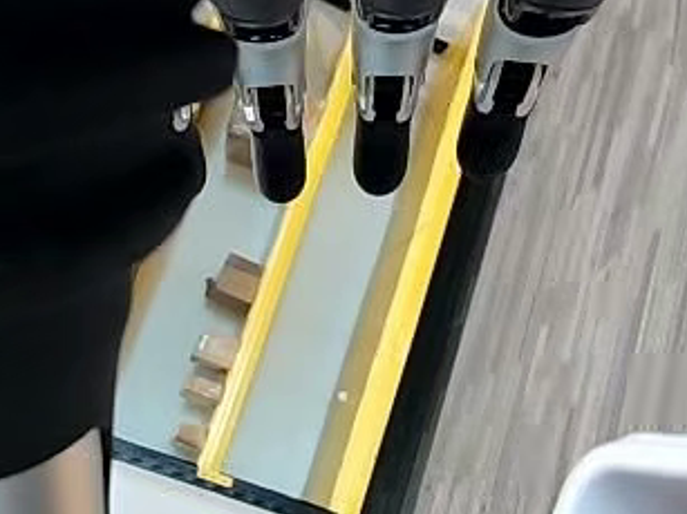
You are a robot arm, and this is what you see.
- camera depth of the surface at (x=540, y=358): 1307 mm.
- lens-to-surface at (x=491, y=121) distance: 157 mm.
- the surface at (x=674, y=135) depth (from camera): 1169 mm.
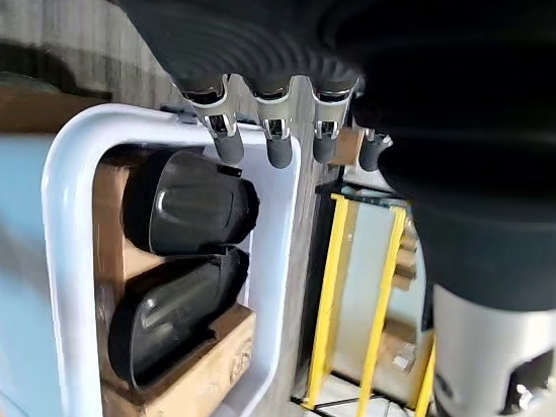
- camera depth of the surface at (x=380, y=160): 70 mm.
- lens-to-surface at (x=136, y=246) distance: 315 mm.
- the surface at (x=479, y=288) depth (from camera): 58 mm.
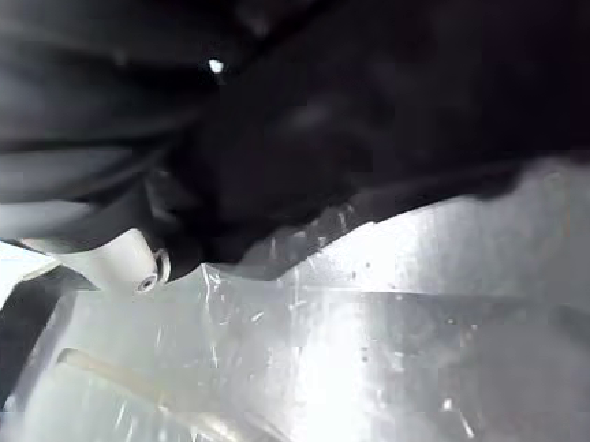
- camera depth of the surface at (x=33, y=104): 98 mm.
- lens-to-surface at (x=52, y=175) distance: 109 mm.
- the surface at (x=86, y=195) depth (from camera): 101 mm.
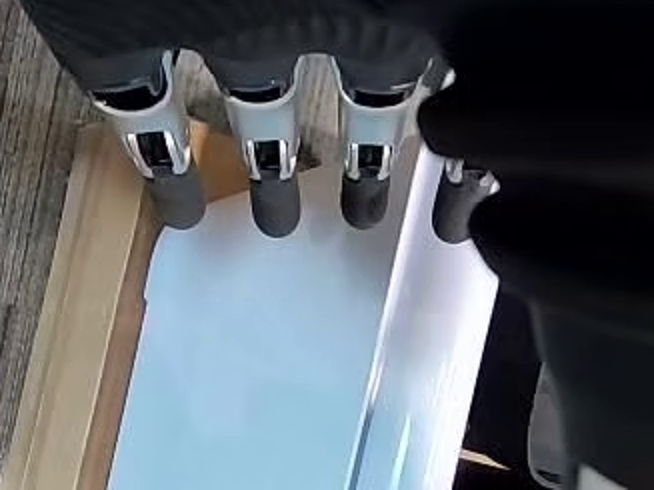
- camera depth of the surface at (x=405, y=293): 169 mm.
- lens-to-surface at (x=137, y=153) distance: 147 mm.
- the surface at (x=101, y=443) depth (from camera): 414 mm.
